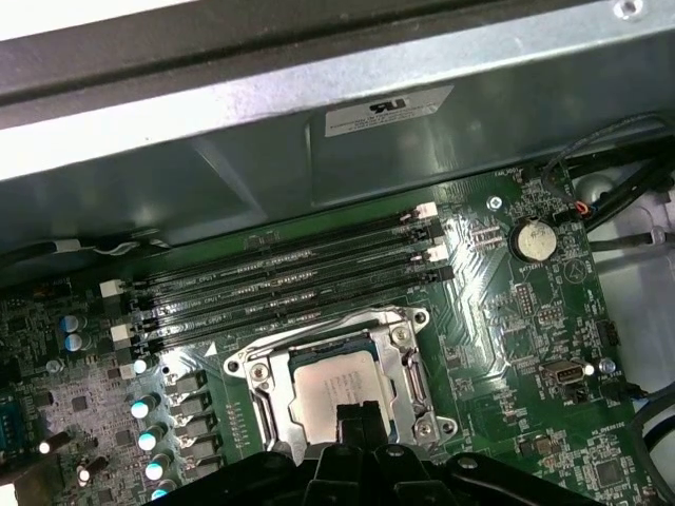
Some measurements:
As for point column 99, row 480 and point column 421, row 108, the farther away is point column 99, row 480.
Relative to the camera, point column 633, row 120 sits at a depth of 6.9 inches.
Seen from the camera, point column 54, row 338 lies at a depth of 7.8 inches.
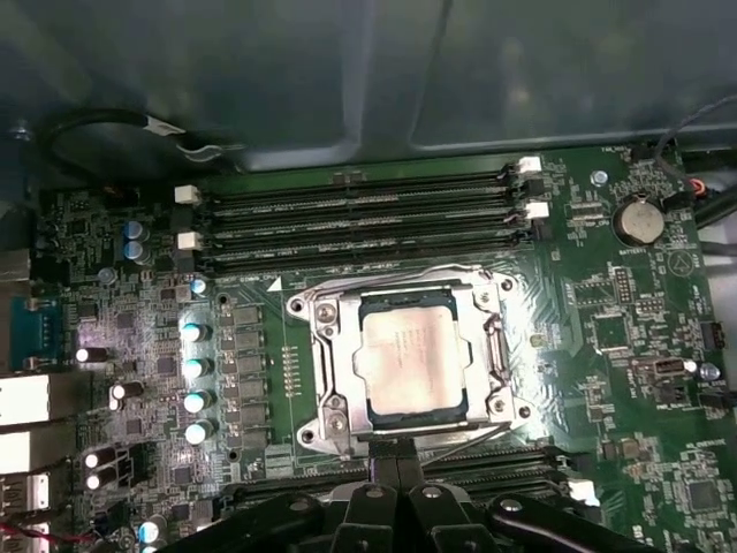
As for point column 341, row 27 and point column 142, row 467, the farther away is point column 142, row 467.
Relative to the camera, point column 137, row 289 sits at a depth of 7.9 inches.
Seen from the camera, point column 21, row 46 lies at a depth of 4.7 inches.
